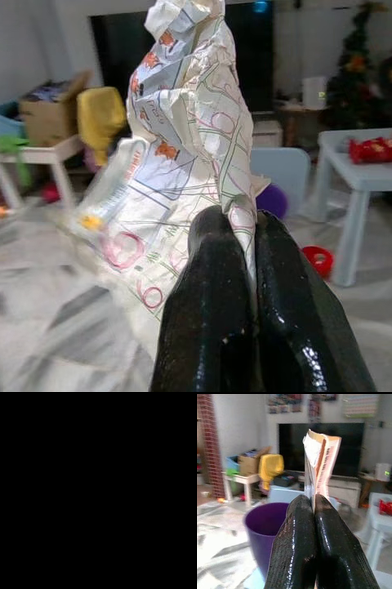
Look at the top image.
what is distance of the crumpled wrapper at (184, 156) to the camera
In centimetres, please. approximately 13.3 centimetres
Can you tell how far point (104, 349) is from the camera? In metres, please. approximately 1.095 metres
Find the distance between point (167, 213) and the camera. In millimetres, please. approximately 135 millimetres
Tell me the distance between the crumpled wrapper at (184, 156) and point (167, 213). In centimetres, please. approximately 2.4 centimetres
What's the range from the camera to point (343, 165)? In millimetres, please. approximately 1111 millimetres
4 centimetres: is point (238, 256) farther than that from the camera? yes
